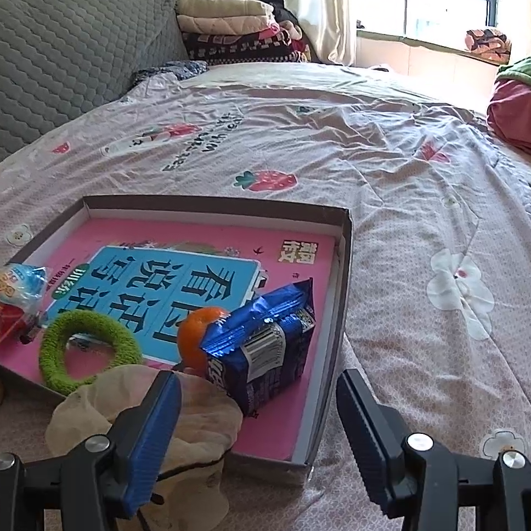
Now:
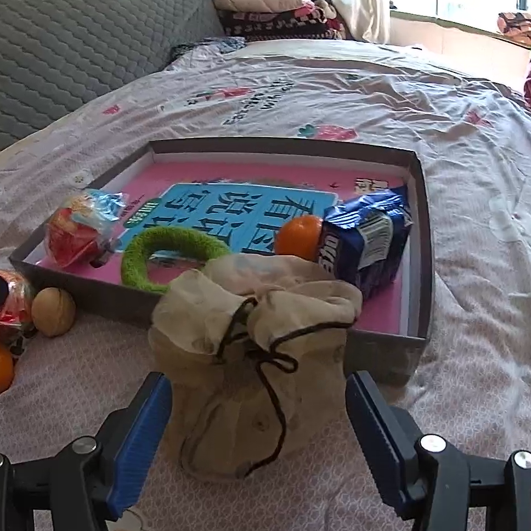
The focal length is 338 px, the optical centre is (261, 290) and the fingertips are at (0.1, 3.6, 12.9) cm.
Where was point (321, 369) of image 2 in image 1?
[193, 496]
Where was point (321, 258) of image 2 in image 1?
[210, 370]
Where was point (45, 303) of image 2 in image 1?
out of view
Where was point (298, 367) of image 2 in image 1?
[165, 501]
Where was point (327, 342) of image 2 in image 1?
[197, 473]
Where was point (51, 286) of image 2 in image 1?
out of view
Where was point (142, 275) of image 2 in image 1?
[57, 365]
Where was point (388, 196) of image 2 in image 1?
[287, 296]
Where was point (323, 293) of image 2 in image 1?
[191, 429]
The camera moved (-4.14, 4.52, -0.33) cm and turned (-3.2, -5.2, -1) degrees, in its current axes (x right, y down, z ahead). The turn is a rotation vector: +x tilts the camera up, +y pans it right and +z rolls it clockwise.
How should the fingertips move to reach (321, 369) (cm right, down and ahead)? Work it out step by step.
Match in image 1: (193, 496)
Lens distortion: too large to triangulate
Depth by eye: about 12.1 cm
Right of the camera = (x - centre x) * depth / focal length = (321 - 261) * 12.1 / 338 = 2.1 cm
Down from the camera = (y - centre y) * depth / focal length = (369 - 290) * 12.1 / 338 = 2.8 cm
Offset = (right, down, depth) - fingertips = (2.1, 2.8, 12.1) - (0.1, 3.6, 12.9) = (2.0, -0.8, -0.8) cm
Would the fingertips close on that exact spot? maybe
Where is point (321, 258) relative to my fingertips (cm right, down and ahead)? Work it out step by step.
Match in image 1: (210, 370)
Lens distortion: small
With the camera's turn undone = (210, 370) rotated by (3.2, 5.2, 1) degrees = (240, 349)
Shift in y = 349 - 258 = 91 px
Pixels from centre = 349 - 290 = 59 px
Depth = (focal length * move down - pixels from centre * move ahead) / shift = (338 * 4.52 - 59 * (-0.33)) / 91 = (1527.76 - (-19.47)) / 91 = 1547.23 / 91 = 17.0 cm
Right of the camera = (x - centre x) * depth / focal length = (321 - 261) * 17.0 / 338 = 3.0 cm
Down from the camera = (y - centre y) * depth / focal length = (258 - 290) * 17.0 / 338 = -1.6 cm
Offset = (right, down, depth) - fingertips = (3.0, -1.6, 17.0) - (0.1, 3.6, 12.9) = (2.9, -5.2, 4.1) cm
Would the fingertips close on that exact spot? no
